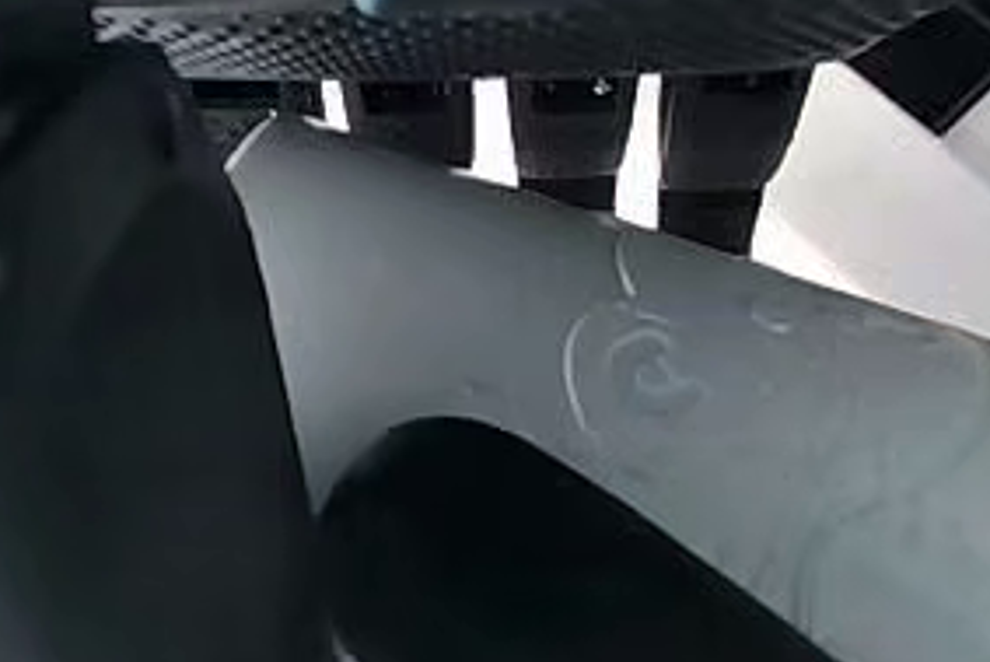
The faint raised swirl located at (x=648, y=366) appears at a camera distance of 9.3 cm.
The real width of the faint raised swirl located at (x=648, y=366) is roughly 1.1 cm.
